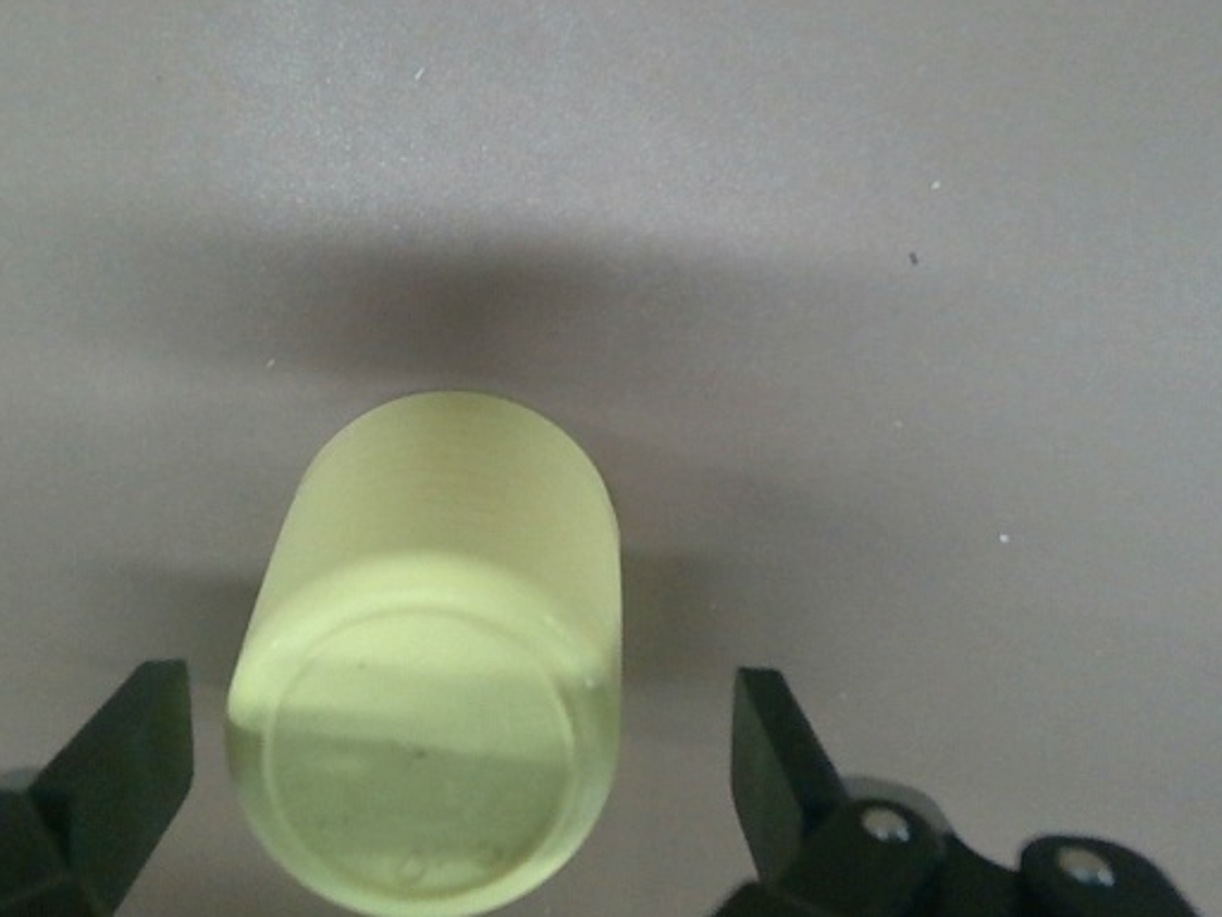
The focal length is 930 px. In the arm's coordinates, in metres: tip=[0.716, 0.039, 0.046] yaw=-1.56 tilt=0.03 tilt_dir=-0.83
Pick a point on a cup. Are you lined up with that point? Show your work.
Cup: pixel (430, 650)
Spot straight below the gripper: (470, 691)
Gap right in the picture ≈ -0.004 m
Gap up in the picture ≈ 0.023 m
Picture right, in the arm's axes = (cos(yaw), sin(yaw)) = (cos(-1.56), sin(-1.56)) = (0.011, -1.000)
Picture up, in the arm's axes = (-sin(yaw), cos(yaw)) = (1.000, 0.011)
Move = gap right × picture right + gap up × picture up = -0.004 × (0.011, -1.000) + 0.023 × (1.000, 0.011) = (0.023, 0.004) m
Target = tip + move = (0.716, 0.039) + (0.023, 0.004) = (0.739, 0.043) m
Length of the move = √(0.023² + 0.004²) = 0.023 m
Lined up (within 0.02 m)? 0.023 ≥ 0.02, so no
